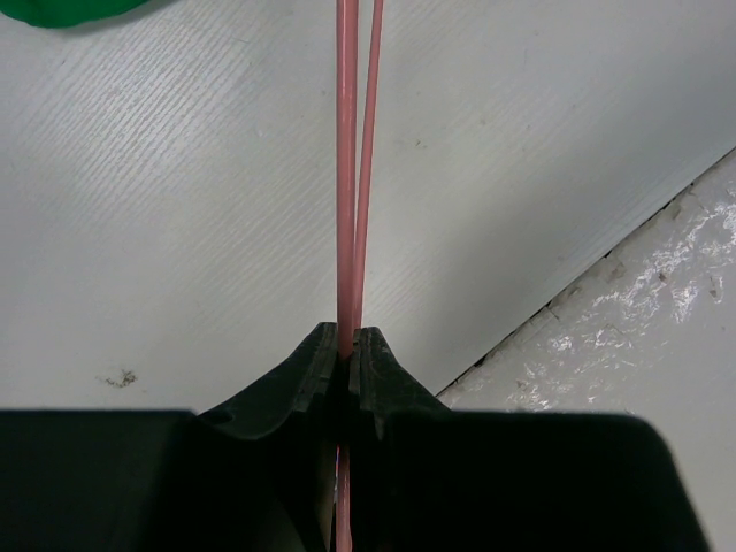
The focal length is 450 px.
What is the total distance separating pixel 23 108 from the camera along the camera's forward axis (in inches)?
8.52

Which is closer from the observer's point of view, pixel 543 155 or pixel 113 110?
pixel 113 110

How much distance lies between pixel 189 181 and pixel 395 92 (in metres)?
0.115

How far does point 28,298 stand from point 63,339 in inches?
1.14

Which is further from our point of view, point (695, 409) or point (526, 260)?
point (695, 409)

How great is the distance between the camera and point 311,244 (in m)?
0.246

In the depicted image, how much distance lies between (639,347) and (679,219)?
3.18 inches

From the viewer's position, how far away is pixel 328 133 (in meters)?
0.230

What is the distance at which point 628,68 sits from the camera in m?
0.230

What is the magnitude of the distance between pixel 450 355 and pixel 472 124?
13.2 cm

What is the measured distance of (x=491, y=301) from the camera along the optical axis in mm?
263

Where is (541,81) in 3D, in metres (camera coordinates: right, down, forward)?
(0.091, -0.104, 0.229)

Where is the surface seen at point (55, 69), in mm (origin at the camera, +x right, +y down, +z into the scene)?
(-147, -102, 213)

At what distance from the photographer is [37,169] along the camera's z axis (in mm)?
225

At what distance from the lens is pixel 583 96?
0.764 feet

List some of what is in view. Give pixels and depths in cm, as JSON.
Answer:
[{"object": "table", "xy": [173, 230], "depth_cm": 23.9}]

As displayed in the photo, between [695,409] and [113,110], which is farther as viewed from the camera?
[695,409]

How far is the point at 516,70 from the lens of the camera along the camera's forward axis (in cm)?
22.7
